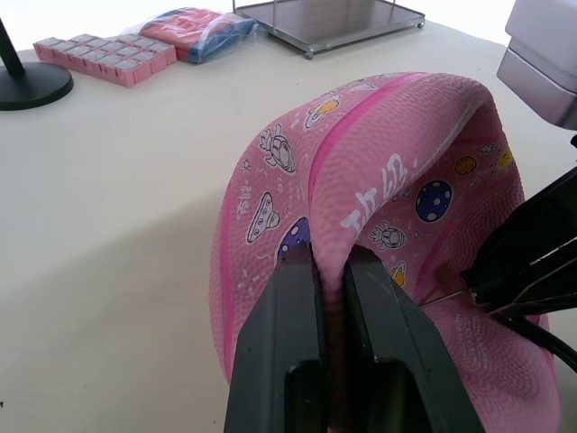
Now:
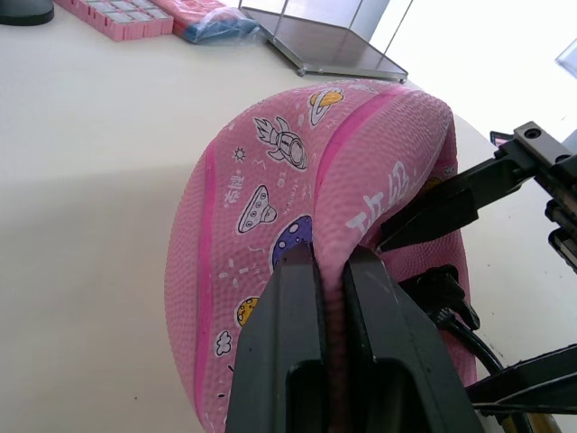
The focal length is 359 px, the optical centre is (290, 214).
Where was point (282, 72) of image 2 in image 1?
[290, 61]
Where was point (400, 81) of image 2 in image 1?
[418, 26]
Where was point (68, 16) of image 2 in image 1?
[85, 78]
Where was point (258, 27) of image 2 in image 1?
[256, 24]
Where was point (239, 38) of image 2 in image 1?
[240, 41]
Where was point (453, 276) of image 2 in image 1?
moved
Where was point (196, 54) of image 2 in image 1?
[203, 73]
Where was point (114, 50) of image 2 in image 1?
[129, 96]
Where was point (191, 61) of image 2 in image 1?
[200, 82]
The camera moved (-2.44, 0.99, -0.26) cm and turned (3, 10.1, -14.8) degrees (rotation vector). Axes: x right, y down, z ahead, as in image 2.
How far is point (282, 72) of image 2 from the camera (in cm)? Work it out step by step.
Match in image 1: (290, 61)
Lens distortion: small
Corrected for the turn = (290, 61) rotated by (-3, -10.1, 14.8) degrees = (264, 79)
Parallax in x = 264 - 282 = -18 px
Pixels from centre = 264 - 290 = -26 px
Depth = (focal length * move right - pixels from centre * move ahead) / parallax = (359 * (-2.44) - (-26) * (-0.26)) / (-18) = (-875.96 - 6.76) / (-18) = -882.72 / (-18) = 49.0 cm
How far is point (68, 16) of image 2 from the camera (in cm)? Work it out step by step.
Match in image 1: (85, 78)
Lens distortion: small
Corrected for the turn = (85, 78) rotated by (-3, -10.1, 14.8) degrees = (44, 24)
Parallax in x = 44 - 68 = -24 px
Pixels from centre = 44 - 290 = -246 px
Depth = (focal length * move right - pixels from centre * move ahead) / parallax = (359 * (-2.44) - (-246) * (-0.26)) / (-24) = (-875.96 - 63.96) / (-24) = -939.92 / (-24) = 39.2 cm
